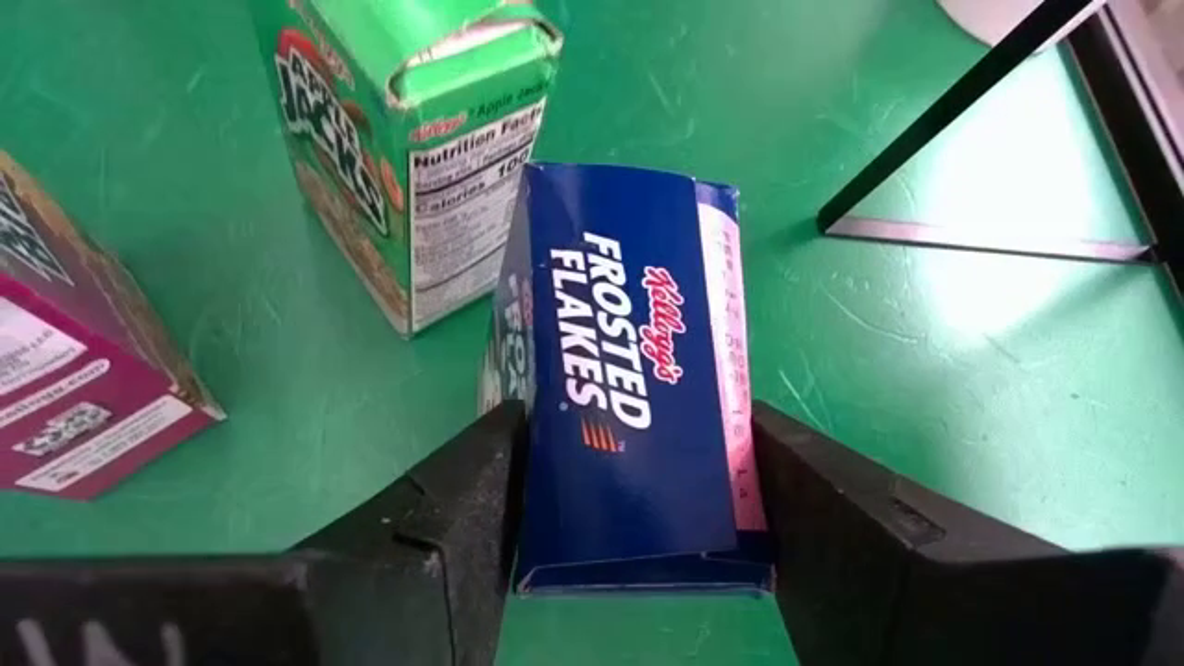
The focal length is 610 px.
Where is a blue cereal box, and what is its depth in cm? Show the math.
Position in the image: (618, 348)
Endpoints: (597, 166), (636, 588)
Apparent span = √((636 - 597)² + (588 - 166)²) = 424 px
Physical span ≈ 6.9 cm
Distance = focal length × physical span / apparent span = 610 × 6.9 / 424 = 9.9 cm
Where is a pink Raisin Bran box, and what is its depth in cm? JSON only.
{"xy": [104, 398], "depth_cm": 13.9}
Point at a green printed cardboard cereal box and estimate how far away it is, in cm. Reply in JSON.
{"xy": [409, 76], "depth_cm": 11.1}
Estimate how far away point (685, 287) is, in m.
0.10
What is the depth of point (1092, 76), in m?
0.37
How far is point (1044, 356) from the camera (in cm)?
28.1
